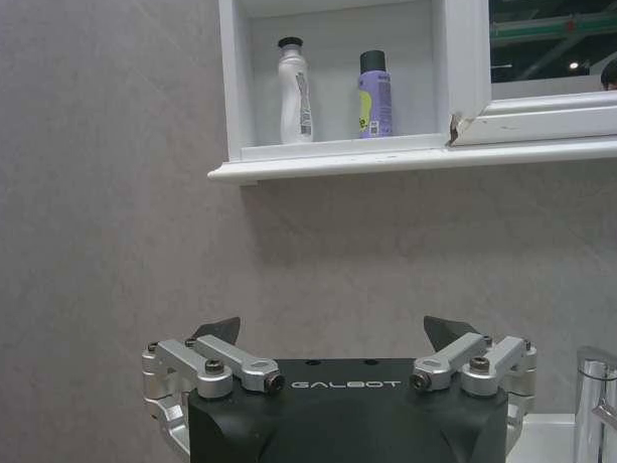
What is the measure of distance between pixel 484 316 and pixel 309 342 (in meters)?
0.203

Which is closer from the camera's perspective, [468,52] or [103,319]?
[468,52]

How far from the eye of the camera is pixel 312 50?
44.2 cm

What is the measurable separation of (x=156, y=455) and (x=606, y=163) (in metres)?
0.638

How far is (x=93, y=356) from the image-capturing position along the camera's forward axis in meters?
0.512

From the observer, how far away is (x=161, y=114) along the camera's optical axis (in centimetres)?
47.5

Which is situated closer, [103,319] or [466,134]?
[466,134]

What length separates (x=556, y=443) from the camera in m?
0.439

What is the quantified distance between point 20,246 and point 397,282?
476 millimetres

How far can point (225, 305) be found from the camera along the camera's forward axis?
48.4cm

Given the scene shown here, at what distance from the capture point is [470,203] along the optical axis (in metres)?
0.438

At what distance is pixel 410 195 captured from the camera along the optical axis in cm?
44.6

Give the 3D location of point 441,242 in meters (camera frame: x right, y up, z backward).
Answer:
(0.149, -0.012, -0.445)

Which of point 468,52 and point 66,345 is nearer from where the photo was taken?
point 468,52

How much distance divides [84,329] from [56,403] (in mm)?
111

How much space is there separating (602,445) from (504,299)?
0.156m

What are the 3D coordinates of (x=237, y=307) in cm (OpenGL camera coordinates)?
(-8.6, -9.1, -48.0)

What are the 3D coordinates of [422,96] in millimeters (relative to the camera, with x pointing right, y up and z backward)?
(123, 147, -431)

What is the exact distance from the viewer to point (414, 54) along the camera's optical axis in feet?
1.407

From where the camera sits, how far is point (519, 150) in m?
0.346

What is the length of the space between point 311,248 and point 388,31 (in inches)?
9.93
